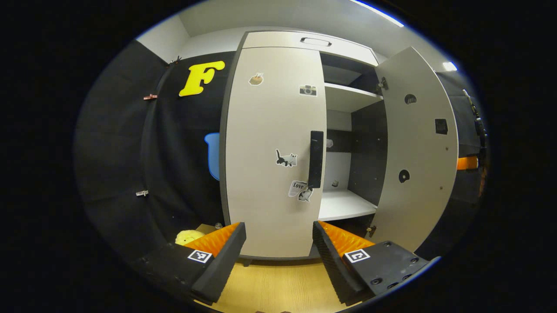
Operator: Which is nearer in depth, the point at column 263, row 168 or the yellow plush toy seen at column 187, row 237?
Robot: the point at column 263, row 168
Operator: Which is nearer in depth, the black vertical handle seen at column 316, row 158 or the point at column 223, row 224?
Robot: the black vertical handle seen at column 316, row 158
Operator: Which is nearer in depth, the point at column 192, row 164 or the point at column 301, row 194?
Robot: the point at column 301, row 194
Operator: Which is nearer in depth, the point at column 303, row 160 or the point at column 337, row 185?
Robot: the point at column 303, row 160
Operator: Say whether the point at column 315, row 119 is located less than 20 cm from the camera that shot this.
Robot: no
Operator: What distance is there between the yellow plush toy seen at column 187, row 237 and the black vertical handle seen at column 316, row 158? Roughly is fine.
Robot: 67 cm
